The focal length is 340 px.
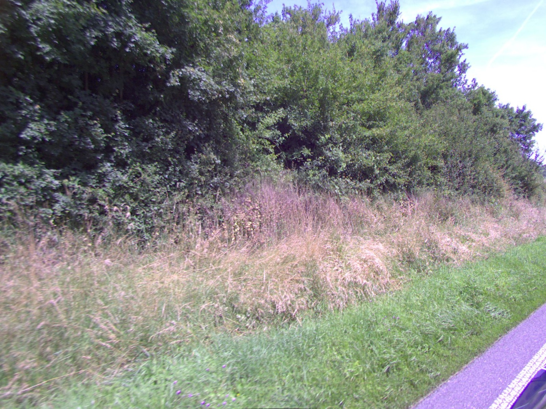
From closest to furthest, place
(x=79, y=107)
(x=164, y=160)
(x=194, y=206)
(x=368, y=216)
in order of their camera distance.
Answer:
(x=79, y=107), (x=164, y=160), (x=194, y=206), (x=368, y=216)

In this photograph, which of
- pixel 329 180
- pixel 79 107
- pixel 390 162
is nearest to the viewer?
pixel 79 107

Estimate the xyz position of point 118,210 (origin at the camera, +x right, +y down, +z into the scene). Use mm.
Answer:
(-2713, 97, 6003)

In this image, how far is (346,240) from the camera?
8.05m

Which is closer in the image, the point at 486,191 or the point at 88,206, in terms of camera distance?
the point at 88,206

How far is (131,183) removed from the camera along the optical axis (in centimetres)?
599

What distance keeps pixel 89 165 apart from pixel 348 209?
256 inches

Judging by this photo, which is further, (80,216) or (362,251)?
(362,251)

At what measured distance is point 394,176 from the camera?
1155cm

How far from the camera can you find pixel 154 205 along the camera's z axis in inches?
249

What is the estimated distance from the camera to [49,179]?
5.37 meters

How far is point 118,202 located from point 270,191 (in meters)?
3.27

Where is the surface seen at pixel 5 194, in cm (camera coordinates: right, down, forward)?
(-384, -14, 496)

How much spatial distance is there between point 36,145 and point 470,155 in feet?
56.5

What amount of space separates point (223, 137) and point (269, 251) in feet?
11.8

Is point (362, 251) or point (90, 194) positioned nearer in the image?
point (90, 194)

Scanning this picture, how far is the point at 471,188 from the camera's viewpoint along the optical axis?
16387mm

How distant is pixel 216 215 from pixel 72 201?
8.69 ft

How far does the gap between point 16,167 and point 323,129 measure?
283 inches

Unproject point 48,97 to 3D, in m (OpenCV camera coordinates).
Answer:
(-3.76, -1.73, 5.76)

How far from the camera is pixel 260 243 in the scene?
687 cm

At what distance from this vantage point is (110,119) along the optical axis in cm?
681

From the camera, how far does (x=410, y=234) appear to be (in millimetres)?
7278
